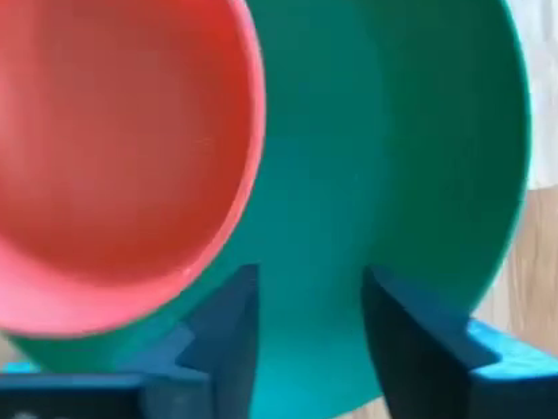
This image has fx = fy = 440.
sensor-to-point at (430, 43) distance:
18.7cm
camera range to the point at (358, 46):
20.0cm
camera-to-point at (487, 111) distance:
18.3cm
